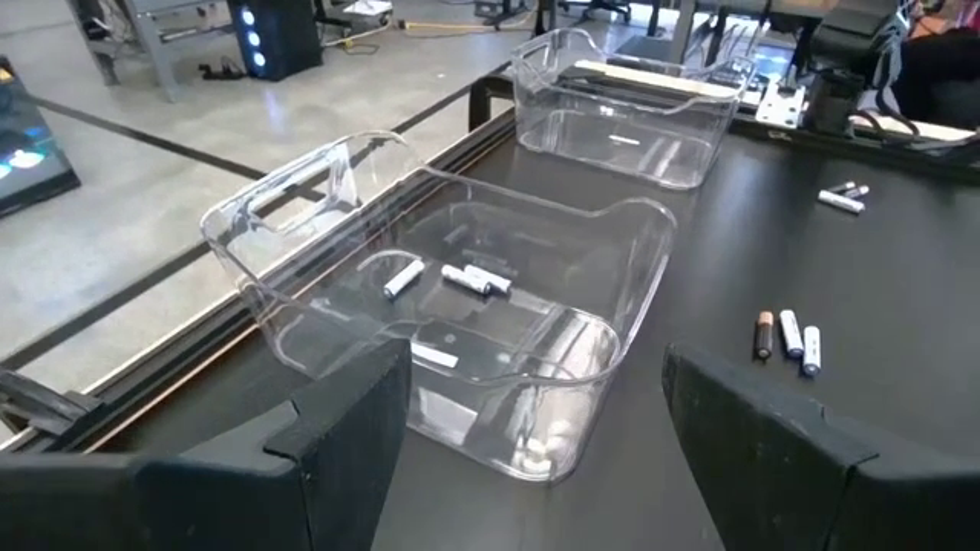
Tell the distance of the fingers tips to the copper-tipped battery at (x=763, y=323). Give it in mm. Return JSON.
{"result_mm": 328}
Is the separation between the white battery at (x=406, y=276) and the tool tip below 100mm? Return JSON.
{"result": false}
